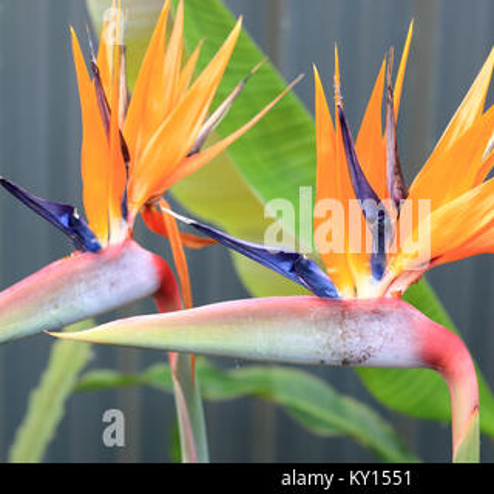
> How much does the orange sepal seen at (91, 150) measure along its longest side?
Roughly 0.095 m at its longest.
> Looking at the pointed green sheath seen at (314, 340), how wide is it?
About 0.024 m.
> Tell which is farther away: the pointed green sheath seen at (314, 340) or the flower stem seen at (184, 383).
I'd go with the flower stem.
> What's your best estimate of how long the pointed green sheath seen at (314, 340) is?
Around 0.163 m, longest side.
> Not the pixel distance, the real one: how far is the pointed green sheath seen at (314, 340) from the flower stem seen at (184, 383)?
Around 0.110 m, point to point.
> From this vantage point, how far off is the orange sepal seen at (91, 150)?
It's roughly 0.414 m from the lens.
